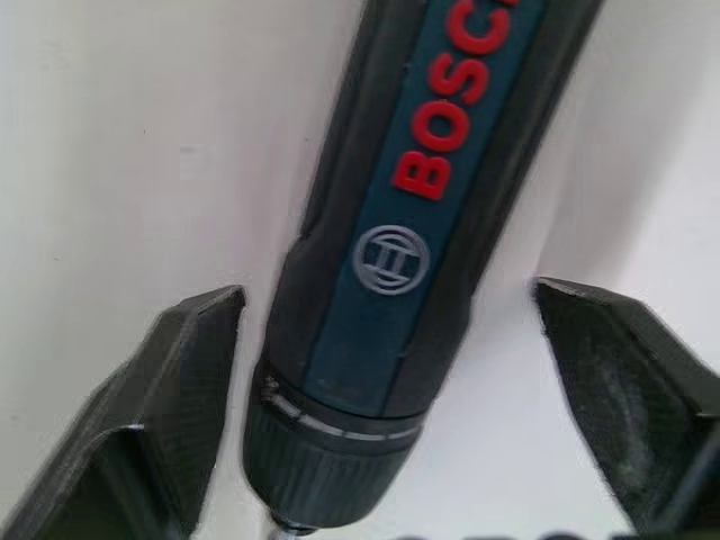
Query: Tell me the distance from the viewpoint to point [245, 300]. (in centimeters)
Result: 10.5 centimeters.
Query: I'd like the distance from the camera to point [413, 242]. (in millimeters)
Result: 73 millimeters.
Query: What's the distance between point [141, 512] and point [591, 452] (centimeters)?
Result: 7.6 centimeters.
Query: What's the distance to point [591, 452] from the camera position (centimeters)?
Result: 8.0 centimeters.
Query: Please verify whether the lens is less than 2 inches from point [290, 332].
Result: No.
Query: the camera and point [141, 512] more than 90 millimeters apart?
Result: No.
